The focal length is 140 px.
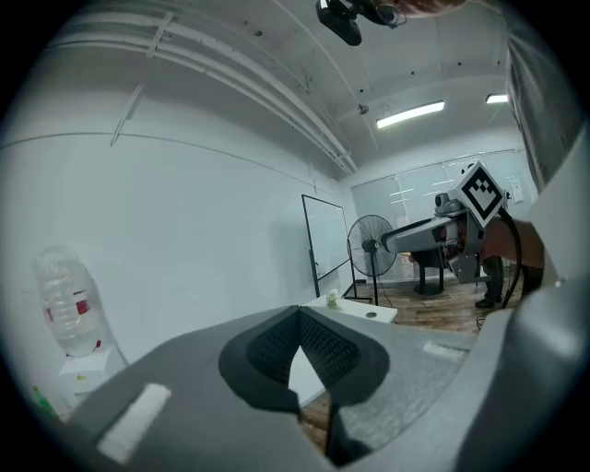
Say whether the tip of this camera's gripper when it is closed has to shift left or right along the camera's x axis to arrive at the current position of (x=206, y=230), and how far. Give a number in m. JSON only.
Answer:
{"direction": "left", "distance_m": 0.648}

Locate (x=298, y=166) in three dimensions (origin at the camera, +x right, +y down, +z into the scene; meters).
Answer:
(0.030, -1.081, 2.000)

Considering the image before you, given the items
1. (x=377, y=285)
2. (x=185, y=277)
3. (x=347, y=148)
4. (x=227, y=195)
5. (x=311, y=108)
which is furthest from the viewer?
(x=347, y=148)

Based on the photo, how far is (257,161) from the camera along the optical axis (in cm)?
136.4

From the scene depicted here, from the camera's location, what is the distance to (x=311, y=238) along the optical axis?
1.33m

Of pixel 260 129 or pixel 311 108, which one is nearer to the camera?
pixel 260 129

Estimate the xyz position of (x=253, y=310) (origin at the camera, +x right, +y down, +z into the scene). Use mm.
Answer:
(-358, 612, 1045)

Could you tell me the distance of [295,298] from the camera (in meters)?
1.44

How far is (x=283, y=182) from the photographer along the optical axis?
162.5 cm

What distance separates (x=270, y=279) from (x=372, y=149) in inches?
134.85

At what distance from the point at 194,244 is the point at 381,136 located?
154.13 inches

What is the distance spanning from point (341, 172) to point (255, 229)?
9.358 feet

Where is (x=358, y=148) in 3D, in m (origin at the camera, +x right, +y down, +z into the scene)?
(1.483, -2.108, 2.848)

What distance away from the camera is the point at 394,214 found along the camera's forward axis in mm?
2498

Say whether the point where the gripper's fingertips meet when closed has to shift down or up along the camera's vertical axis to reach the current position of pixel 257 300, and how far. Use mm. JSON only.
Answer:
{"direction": "down", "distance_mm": 488}

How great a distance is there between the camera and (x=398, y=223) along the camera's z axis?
8.048 feet

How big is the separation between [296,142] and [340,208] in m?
1.37

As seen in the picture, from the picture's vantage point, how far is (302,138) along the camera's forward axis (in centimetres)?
232.9

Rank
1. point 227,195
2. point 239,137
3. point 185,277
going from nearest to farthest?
1. point 185,277
2. point 227,195
3. point 239,137

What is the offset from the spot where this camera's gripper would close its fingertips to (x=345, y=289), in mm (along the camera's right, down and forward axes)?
(908, 948, 2317)

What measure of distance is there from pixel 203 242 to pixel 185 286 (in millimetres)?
311

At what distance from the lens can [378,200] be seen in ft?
8.80

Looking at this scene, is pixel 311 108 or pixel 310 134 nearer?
pixel 310 134

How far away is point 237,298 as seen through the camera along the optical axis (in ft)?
3.19

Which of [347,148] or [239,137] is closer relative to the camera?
[239,137]

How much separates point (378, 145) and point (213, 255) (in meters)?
3.71

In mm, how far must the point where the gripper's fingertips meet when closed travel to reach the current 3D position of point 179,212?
1029
